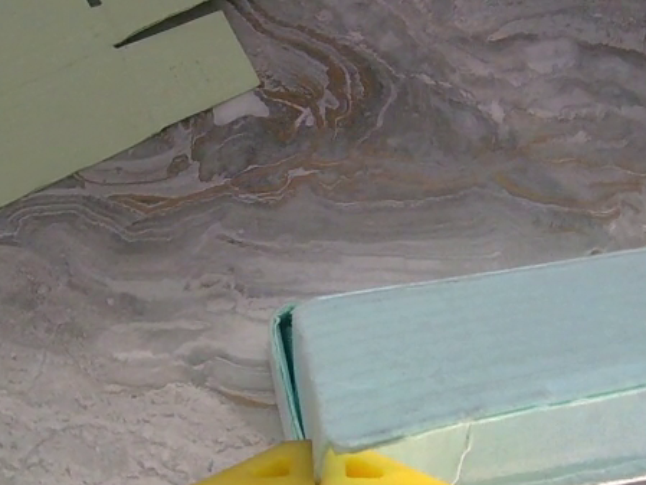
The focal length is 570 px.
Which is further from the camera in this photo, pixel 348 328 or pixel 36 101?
pixel 36 101

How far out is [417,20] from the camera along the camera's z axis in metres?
0.240

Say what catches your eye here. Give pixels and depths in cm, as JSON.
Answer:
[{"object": "paper box", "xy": [530, 340], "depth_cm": 9.6}]

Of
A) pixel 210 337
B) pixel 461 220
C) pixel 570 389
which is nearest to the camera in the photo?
pixel 570 389

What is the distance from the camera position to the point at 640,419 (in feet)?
0.313

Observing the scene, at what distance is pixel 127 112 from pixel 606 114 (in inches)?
7.64

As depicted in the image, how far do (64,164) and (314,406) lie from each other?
16.3cm

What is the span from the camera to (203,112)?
0.221m

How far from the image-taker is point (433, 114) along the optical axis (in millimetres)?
231

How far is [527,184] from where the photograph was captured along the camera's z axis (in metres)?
0.227

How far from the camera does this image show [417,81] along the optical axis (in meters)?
0.233

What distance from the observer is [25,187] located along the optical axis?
20.5 cm

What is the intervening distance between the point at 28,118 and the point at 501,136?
18.4cm

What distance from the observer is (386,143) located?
22.5 centimetres

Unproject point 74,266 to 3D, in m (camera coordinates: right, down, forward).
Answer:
(-0.090, 0.009, 0.201)

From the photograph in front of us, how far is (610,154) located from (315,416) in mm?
199

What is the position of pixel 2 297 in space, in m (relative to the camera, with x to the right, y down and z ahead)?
(-0.114, 0.019, 0.196)
